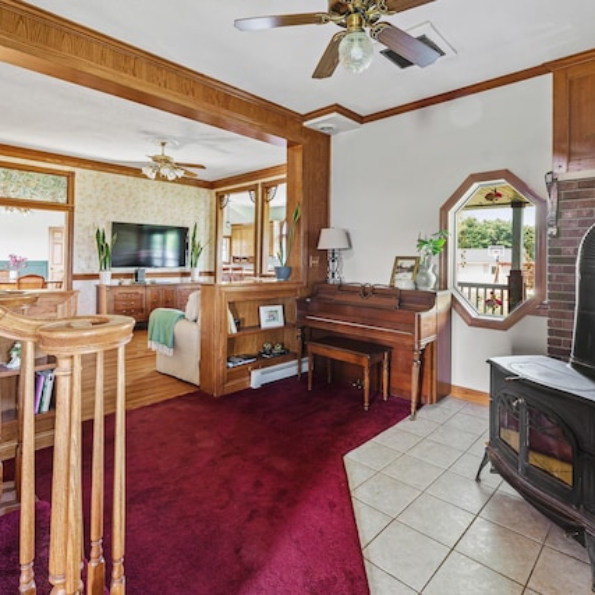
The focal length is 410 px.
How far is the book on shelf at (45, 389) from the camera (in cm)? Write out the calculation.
Edge pixels: (46, 370), (43, 413)
Actual size ~ 29.2 cm
Apparent size = sqrt((46 - 43)**2 + (413 - 370)**2) = 43 px
Depth = focal length * actual size / apparent size = 410 * 29.2 / 43 = 278.4 cm
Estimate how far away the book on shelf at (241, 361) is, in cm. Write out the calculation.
Edge pixels: (226, 363), (256, 356)
Actual size ~ 29.4 cm
Apparent size = sqrt((256 - 226)**2 + (363 - 356)**2) = 31 px
Depth = focal length * actual size / apparent size = 410 * 29.4 / 31 = 388.8 cm
